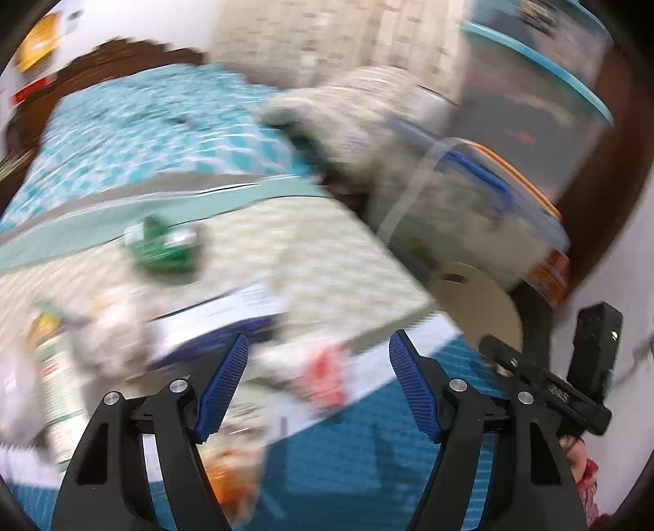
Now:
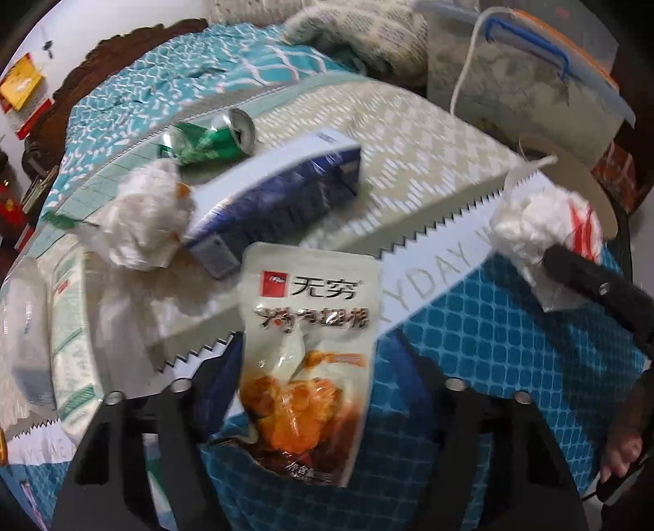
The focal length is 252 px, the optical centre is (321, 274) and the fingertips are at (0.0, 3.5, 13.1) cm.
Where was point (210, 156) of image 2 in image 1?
[169, 264]
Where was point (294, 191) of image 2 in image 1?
[221, 343]
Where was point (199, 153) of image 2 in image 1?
[161, 260]
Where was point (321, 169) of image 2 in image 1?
[242, 329]
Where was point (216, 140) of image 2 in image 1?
[175, 256]
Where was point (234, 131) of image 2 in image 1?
[190, 246]
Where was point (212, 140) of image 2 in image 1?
[171, 256]
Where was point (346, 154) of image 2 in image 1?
[261, 322]
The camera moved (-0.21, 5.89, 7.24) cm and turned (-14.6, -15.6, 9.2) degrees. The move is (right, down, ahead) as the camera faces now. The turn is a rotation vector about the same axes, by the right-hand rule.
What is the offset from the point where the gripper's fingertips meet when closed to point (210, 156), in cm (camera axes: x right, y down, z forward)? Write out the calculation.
Match in image 1: (169, 264)
Lens distortion: too large to triangulate
Estimated depth: about 20.6 cm
Right of the camera: about -10.6 cm
Down from the camera: about -11.4 cm
From the fingertips = (right, down, depth) - fingertips = (-10.6, -11.4, 20.6) - (0.0, 3.5, 13.1) = (-10.6, -14.9, 7.5) cm
Between the fingers? no
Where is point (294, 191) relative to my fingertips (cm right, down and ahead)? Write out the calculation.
Match in image 1: (221, 343)
Lens distortion: too large to triangulate
Estimated depth: about 13.8 cm
Right of the camera: about -1.5 cm
Down from the camera: about -4.8 cm
From the fingertips = (right, down, depth) - fingertips = (-1.5, -4.8, 13.8) - (0.0, 3.5, 13.1) = (-1.5, -8.3, 0.7) cm
Between the fingers? no
